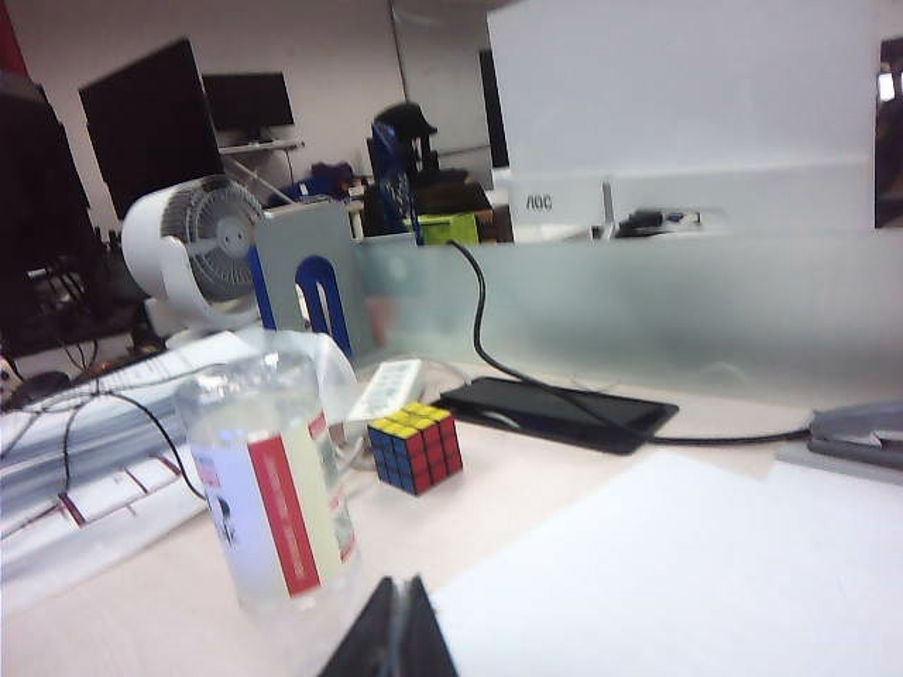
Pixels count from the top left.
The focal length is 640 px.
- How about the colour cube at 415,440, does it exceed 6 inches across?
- No
